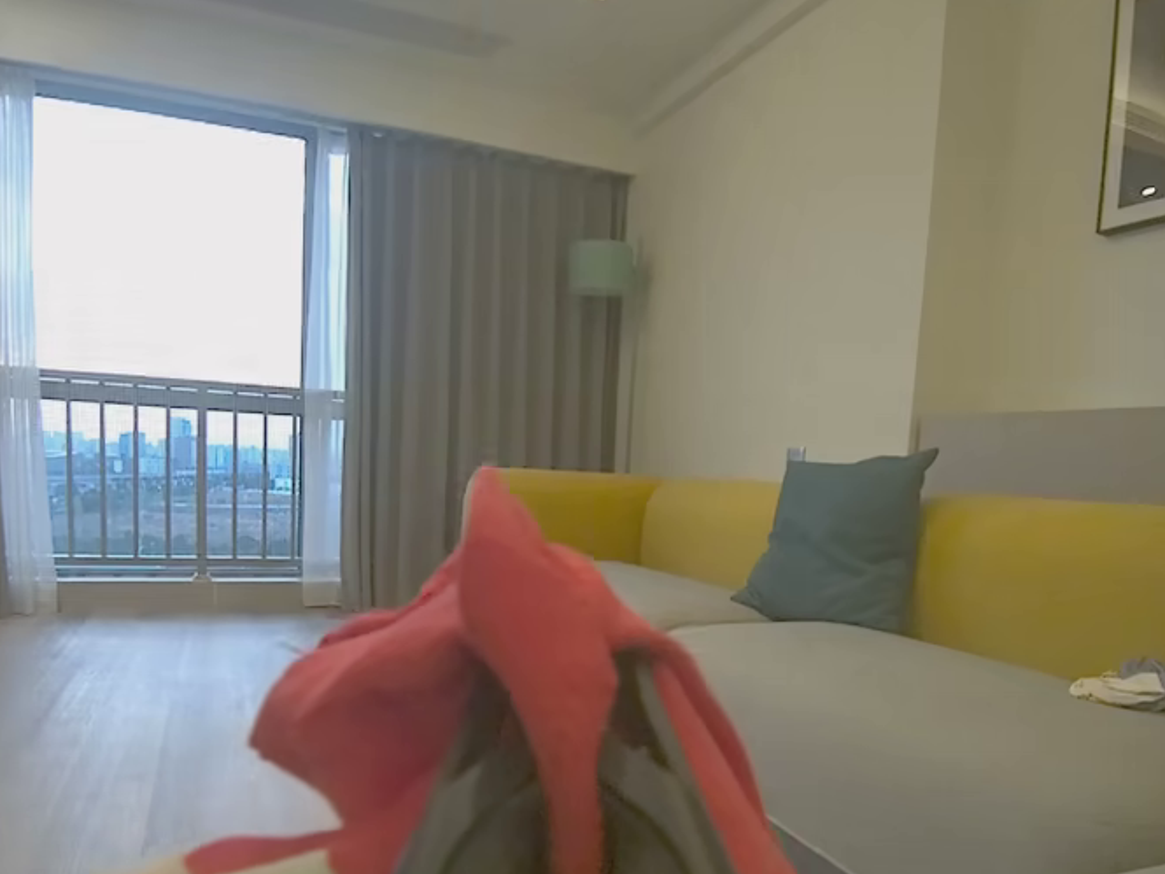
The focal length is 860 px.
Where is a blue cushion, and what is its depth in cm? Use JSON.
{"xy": [831, 575], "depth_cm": 199.3}
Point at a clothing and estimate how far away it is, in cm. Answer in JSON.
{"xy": [1150, 689], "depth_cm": 126.6}
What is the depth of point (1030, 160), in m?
2.369
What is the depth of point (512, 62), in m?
3.568
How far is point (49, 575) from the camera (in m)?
3.148
